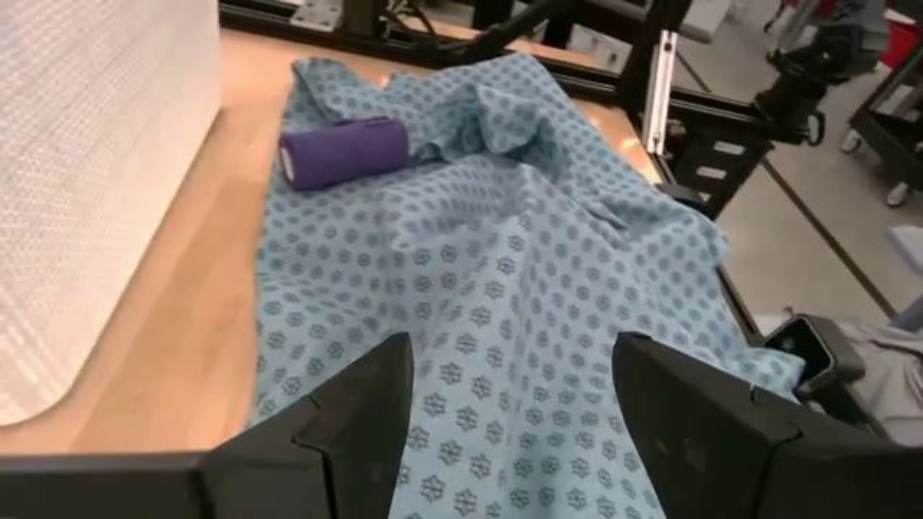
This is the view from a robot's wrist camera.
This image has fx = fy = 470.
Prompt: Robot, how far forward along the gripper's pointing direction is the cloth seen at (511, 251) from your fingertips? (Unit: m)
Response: 0.130 metres

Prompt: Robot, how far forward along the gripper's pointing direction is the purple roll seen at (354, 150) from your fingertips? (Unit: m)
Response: 0.295 metres

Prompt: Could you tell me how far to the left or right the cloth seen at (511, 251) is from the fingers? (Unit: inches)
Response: right 0.5 inches

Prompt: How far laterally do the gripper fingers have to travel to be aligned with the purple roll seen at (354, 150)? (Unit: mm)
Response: left 103 millimetres

